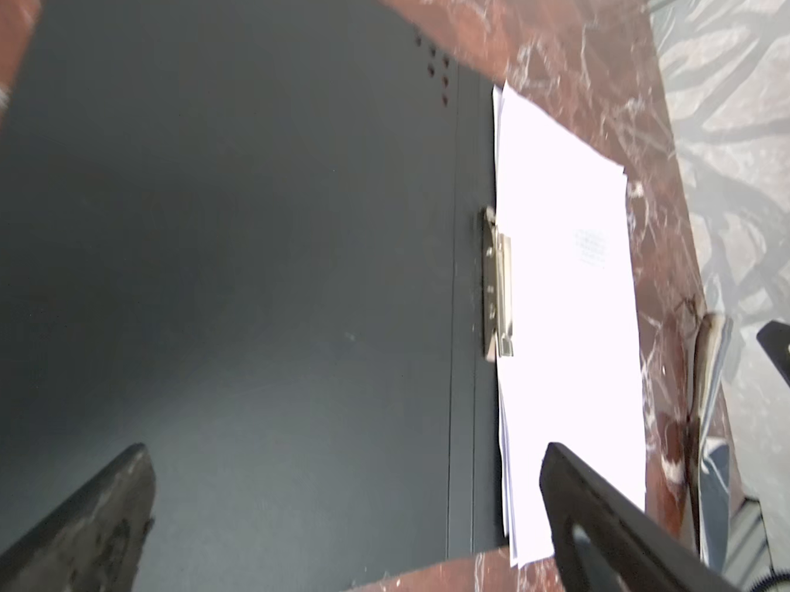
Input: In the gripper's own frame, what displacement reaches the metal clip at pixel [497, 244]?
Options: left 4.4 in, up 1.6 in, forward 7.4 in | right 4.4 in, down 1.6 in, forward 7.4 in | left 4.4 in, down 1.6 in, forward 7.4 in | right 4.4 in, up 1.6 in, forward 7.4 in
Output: right 4.4 in, down 1.6 in, forward 7.4 in
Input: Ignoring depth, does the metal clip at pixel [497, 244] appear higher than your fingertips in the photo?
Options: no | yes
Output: yes
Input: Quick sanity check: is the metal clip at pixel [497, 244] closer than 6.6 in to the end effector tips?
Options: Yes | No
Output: No
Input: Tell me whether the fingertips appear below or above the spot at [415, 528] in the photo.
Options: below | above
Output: above
